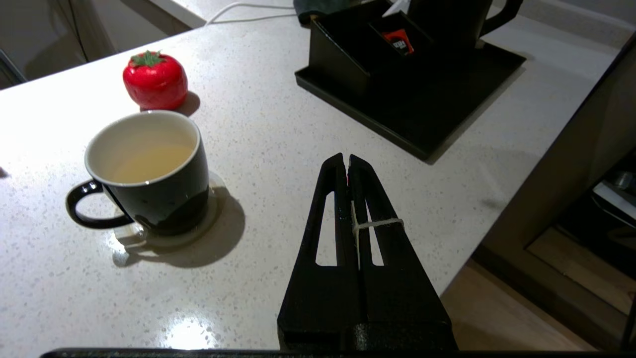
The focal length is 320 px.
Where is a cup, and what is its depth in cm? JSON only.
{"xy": [144, 158], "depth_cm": 31.0}
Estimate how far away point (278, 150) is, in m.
0.419
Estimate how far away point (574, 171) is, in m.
0.871
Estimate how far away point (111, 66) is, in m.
0.515
